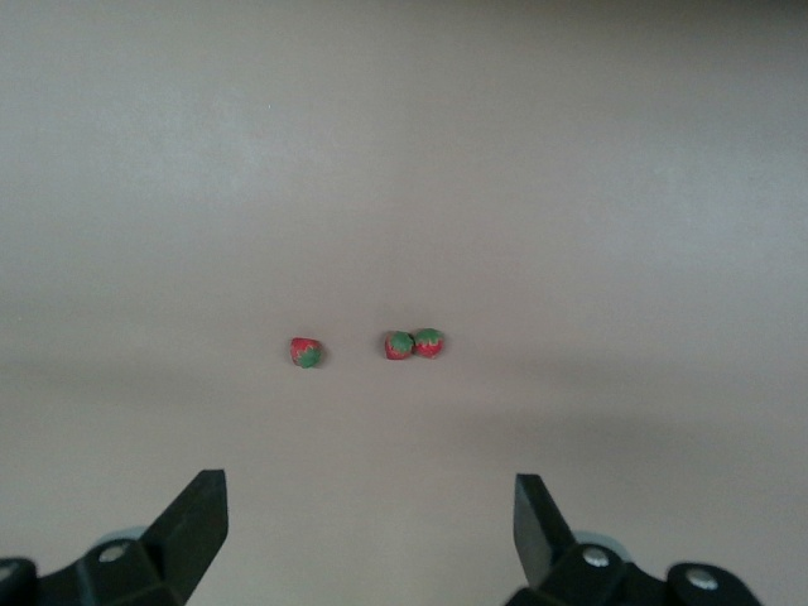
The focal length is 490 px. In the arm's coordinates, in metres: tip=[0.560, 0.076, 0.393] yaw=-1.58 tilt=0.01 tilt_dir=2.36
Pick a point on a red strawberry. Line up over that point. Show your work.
Red strawberry: at (397, 341)
Spot straight below the gripper: (396, 315)
Gap right in the image ≈ 0.000 m
Gap up in the image ≈ -0.027 m
Image right, in the arm's axes = (cos(yaw), sin(yaw)) = (cos(-1.58), sin(-1.58)) = (-0.009, -1.000)
Image up, in the arm's axes = (-sin(yaw), cos(yaw)) = (1.000, -0.009)
Move = gap right × image right + gap up × image up = 0.000 × (-0.009, -1.000) + (-0.027) × (1.000, -0.009) = (-0.027, 0.000) m
Target = tip + move = (0.560, 0.076) + (-0.027, 0.000) = (0.533, 0.076) m
Length of the move = √((-0.027)² + 0.000²) = 0.027 m
Lined up before the move (within 0.02 m)? 0.027 ≥ 0.02, so no
